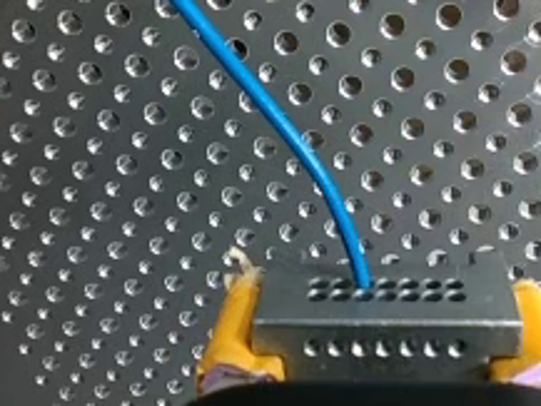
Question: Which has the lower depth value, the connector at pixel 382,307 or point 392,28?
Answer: The connector at pixel 382,307

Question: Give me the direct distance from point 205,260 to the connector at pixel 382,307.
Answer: 218 mm

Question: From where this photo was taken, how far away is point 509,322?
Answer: 117 mm

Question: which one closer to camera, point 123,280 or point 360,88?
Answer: Point 360,88

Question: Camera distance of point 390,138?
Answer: 283 mm

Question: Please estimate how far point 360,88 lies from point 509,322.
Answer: 175 mm

